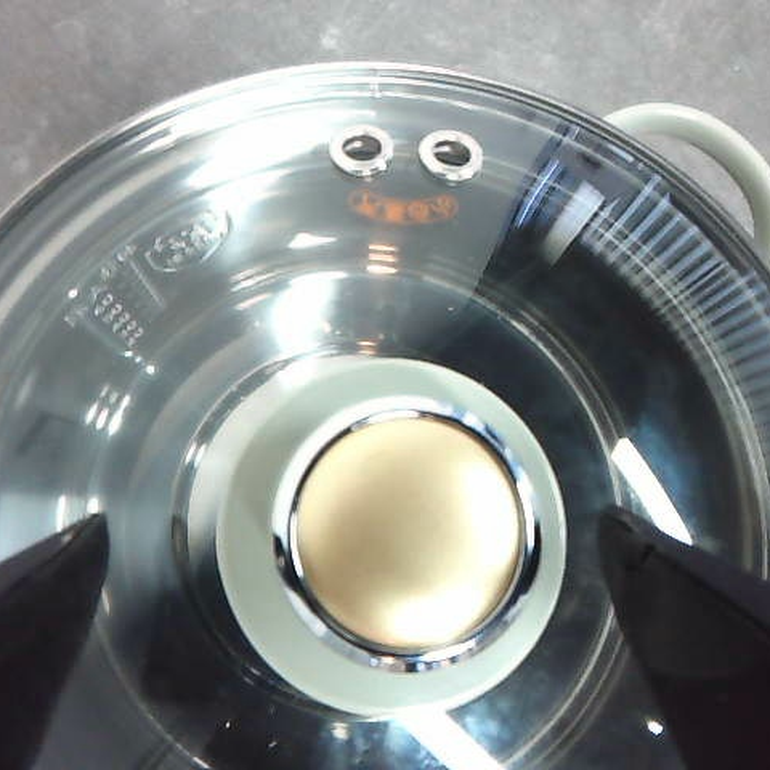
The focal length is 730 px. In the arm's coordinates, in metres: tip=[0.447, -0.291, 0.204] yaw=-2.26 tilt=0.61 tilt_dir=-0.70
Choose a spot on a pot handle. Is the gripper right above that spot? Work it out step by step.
Pot handle: pixel (687, 124)
Spot straight below the gripper: (354, 533)
Error right in the image ≈ 0.103 m
Error up in the image ≈ 0.125 m
Image right, in the arm's axes = (cos(yaw), sin(yaw)) = (cos(-2.26), sin(-2.26)) = (-0.636, -0.772)
Image up, in the arm's axes = (-sin(yaw), cos(yaw)) = (0.772, -0.636)
Move = error right × image right + error up × image up = 0.103 × (-0.636, -0.772) + 0.125 × (0.772, -0.636) = (0.031, -0.159) m
Goal = tip + move = (0.447, -0.291) + (0.031, -0.159) = (0.478, -0.450) m
Length of the move = √(0.031² + (-0.159)²) = 0.162 m
Lined up (within 0.02 m)? 0.162 ≥ 0.02, so no
